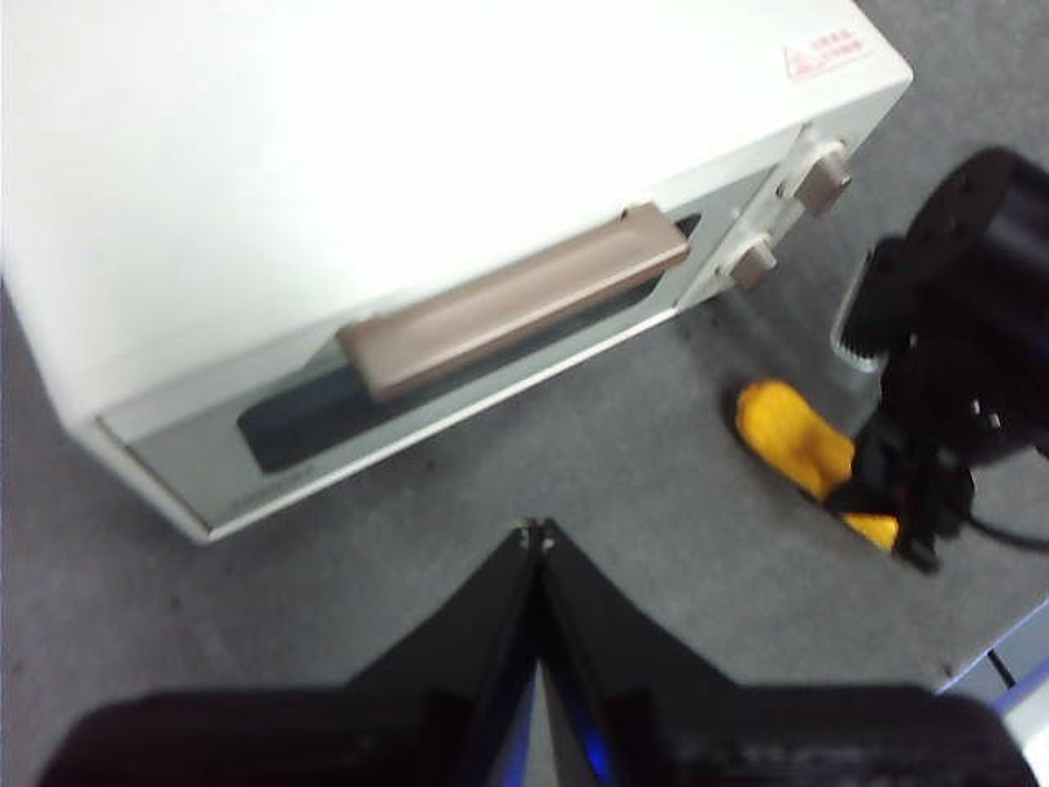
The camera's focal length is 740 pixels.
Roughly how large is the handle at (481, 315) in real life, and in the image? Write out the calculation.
Physical size ≈ 13.2 cm
Opposite edges: (358, 367), (680, 233)
Size in the image = √((680 - 358)² + (367 - 233)²) = 349 px
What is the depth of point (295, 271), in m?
0.24
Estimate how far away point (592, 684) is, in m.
0.08
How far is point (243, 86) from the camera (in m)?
0.26
